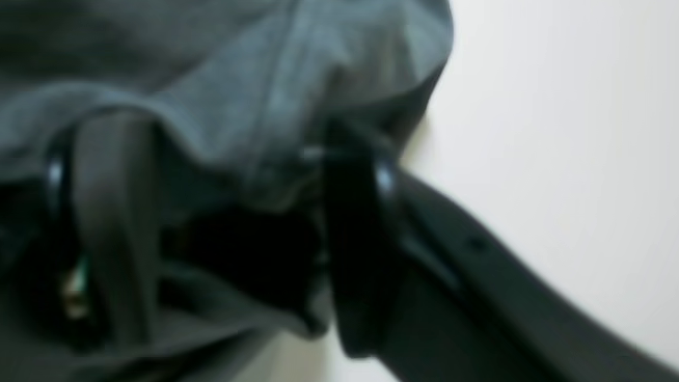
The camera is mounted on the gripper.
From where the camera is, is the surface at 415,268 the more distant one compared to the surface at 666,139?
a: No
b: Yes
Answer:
a
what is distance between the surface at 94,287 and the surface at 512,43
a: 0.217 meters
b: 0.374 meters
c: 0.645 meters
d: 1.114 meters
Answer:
a
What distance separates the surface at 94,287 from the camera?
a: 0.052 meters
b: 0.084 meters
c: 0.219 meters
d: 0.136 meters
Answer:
b
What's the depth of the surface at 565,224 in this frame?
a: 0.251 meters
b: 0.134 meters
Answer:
a
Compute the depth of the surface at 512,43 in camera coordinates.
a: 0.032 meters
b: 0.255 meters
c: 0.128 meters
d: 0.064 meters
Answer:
b
